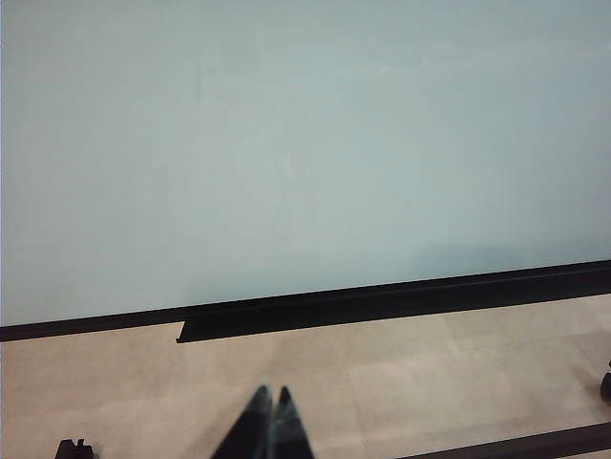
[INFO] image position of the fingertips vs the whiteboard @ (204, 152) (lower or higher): lower
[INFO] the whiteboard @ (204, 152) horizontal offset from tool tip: 7 cm to the left
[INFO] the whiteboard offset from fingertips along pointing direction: 22 cm
